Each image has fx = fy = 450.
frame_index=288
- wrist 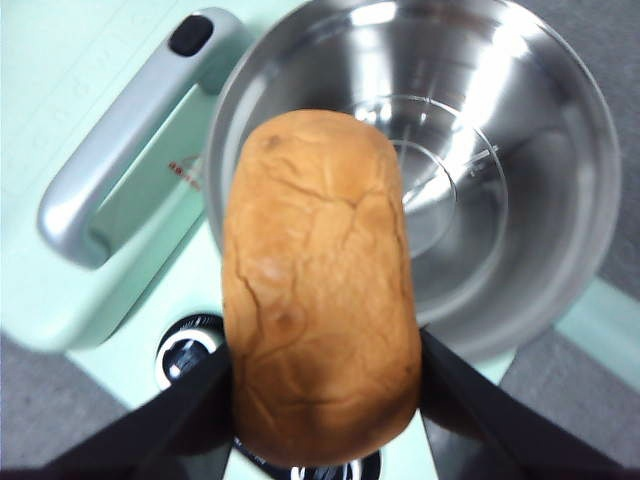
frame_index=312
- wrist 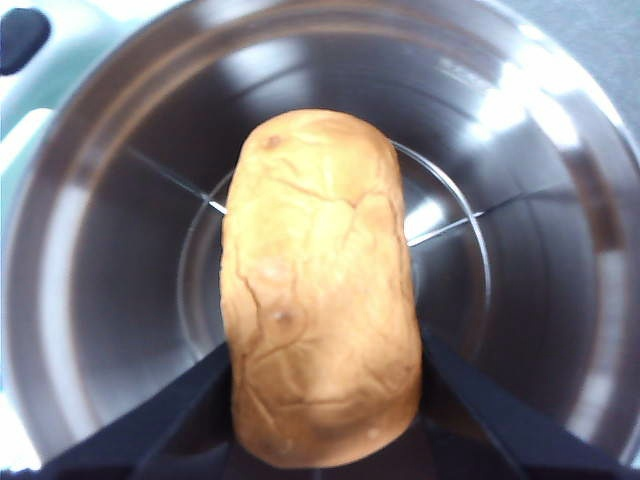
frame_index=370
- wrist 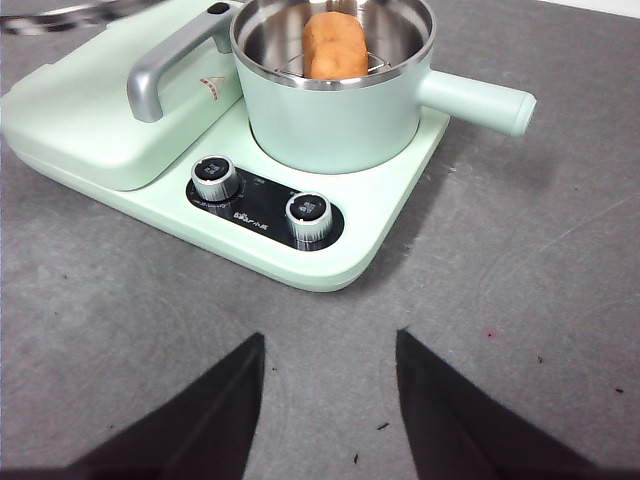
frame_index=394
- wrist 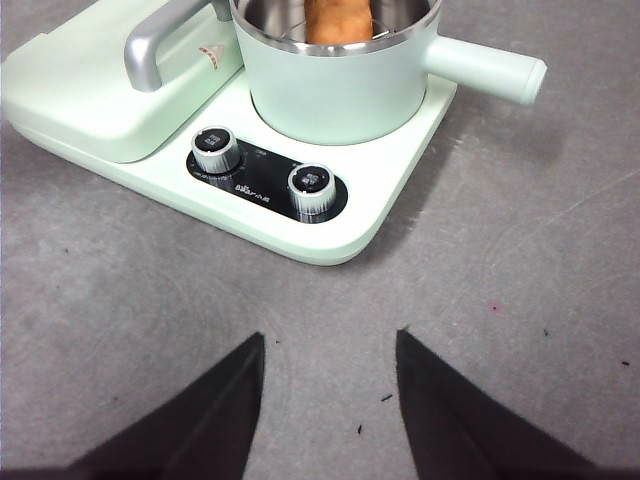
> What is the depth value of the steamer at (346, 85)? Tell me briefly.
Maybe 31.4 centimetres.
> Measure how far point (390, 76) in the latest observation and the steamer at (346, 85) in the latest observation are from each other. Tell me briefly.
About 3.3 centimetres.
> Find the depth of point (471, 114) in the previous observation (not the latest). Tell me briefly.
33.1 centimetres, roughly.
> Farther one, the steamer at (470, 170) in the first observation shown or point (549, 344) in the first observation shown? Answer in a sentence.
Point (549, 344) in the first observation shown is further.
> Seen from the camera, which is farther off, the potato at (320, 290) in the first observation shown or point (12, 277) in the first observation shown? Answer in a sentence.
Point (12, 277) in the first observation shown is further.
